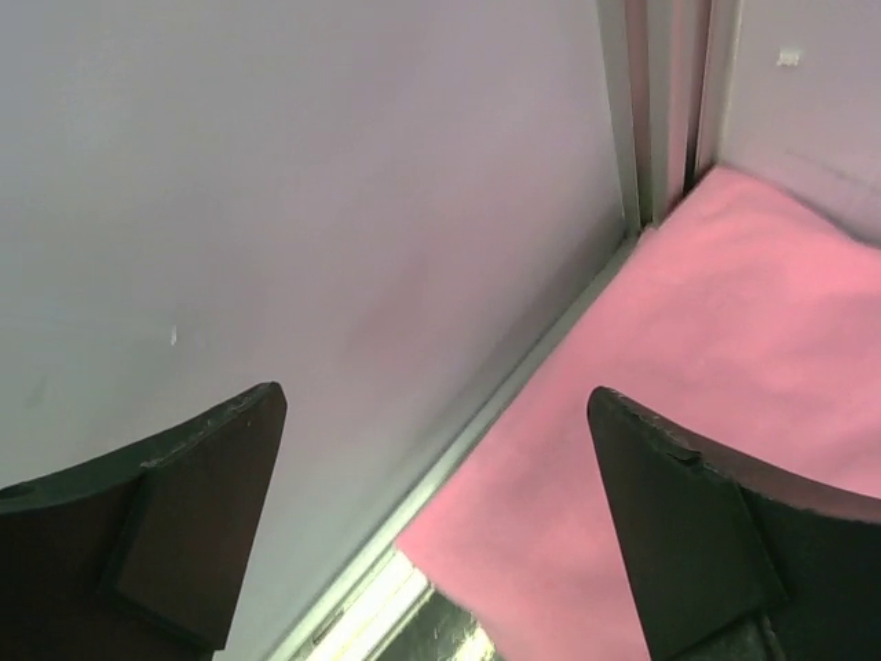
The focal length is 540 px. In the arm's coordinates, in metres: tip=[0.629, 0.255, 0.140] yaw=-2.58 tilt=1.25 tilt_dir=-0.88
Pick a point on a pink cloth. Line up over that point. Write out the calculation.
Pink cloth: at (738, 324)
Spot straight below the gripper: (522, 460)
Gap right in the picture ≈ 0.100 m
Gap up in the picture ≈ 0.055 m
Picture right, in the arm's axes = (cos(yaw), sin(yaw)) = (cos(-2.58), sin(-2.58)) = (-0.846, -0.533)
Picture up, in the arm's axes = (-sin(yaw), cos(yaw)) = (0.533, -0.846)
Move = gap right × picture right + gap up × picture up = 0.100 × (-0.846, -0.533) + 0.055 × (0.533, -0.846) = (-0.055, -0.100) m
Goal = tip + move = (0.629, 0.255) + (-0.055, -0.100) = (0.574, 0.155) m
Length of the move = √((-0.055)² + (-0.100)²) = 0.114 m
Lined up to begin with (within 0.02 m)? 0.114 ≥ 0.02, so no
